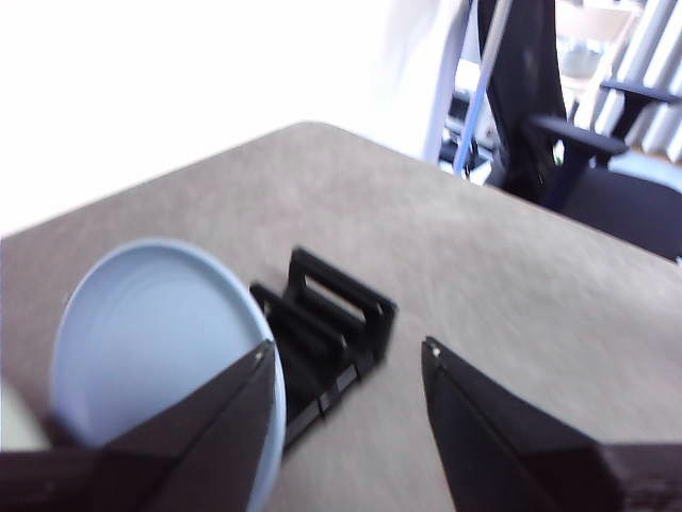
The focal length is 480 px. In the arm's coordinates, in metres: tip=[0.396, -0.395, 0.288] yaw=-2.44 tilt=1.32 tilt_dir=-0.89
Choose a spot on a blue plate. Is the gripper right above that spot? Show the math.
Blue plate: pixel (160, 317)
Spot straight below the gripper: below the picture
Error right in the picture ≈ -0.116 m
Error up in the picture ≈ 0.149 m
Picture right, in the arm's axes = (cos(yaw), sin(yaw)) = (cos(-2.44), sin(-2.44)) = (-0.764, -0.645)
Picture up, in the arm's axes = (-sin(yaw), cos(yaw)) = (0.645, -0.764)
Move = error right * picture right + error up * picture up = -0.116 * (-0.764, -0.645) + 0.149 * (0.645, -0.764) = (0.185, -0.039) m
Goal = tip + move = (0.396, -0.395) + (0.185, -0.039) = (0.581, -0.434) m
Distance to move = sqrt(0.185^2 + (-0.039)^2) = 0.189 m
Lined up (within 0.02 m)? 0.189 >= 0.02, so no
